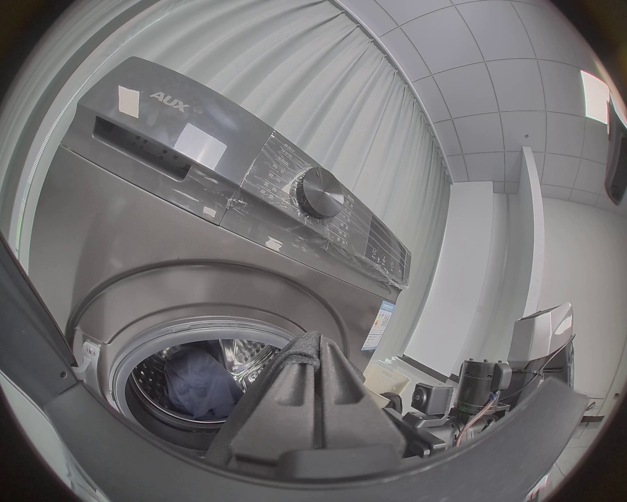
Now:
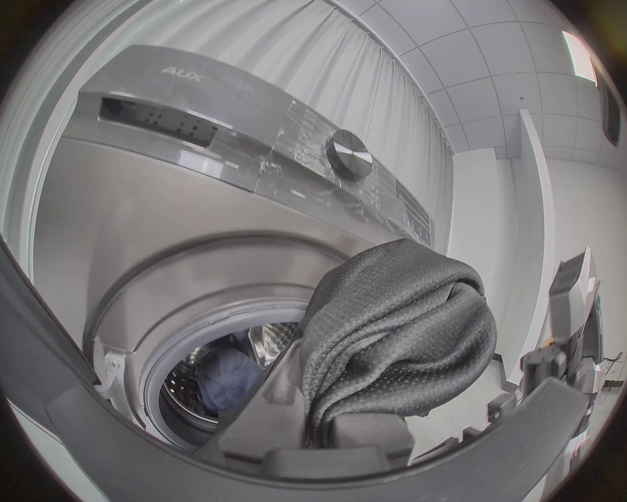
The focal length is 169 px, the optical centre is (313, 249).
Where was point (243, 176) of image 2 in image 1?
[211, 210]
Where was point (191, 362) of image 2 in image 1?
[162, 356]
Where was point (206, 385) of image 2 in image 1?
[173, 381]
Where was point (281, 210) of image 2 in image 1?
[244, 243]
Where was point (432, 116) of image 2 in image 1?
[436, 144]
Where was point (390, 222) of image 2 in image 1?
[356, 258]
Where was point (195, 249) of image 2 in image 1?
[166, 268]
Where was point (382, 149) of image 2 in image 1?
[379, 174]
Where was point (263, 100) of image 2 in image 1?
[241, 135]
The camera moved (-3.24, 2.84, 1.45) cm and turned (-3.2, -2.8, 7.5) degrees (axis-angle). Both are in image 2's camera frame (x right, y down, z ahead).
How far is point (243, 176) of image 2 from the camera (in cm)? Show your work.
In image 1: (211, 210)
Lens distortion: too large to triangulate
Depth ~ 12.7 cm
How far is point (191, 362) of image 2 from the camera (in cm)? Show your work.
In image 1: (162, 356)
Lens distortion: too large to triangulate
Depth ~ 33.5 cm
